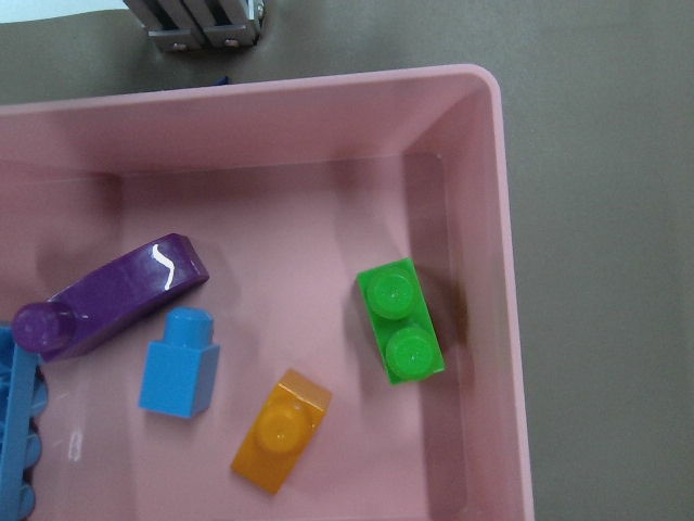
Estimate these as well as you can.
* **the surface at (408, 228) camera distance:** 30.8 centimetres
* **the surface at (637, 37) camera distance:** 30.8 centimetres
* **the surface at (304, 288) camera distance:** 31.1 centimetres
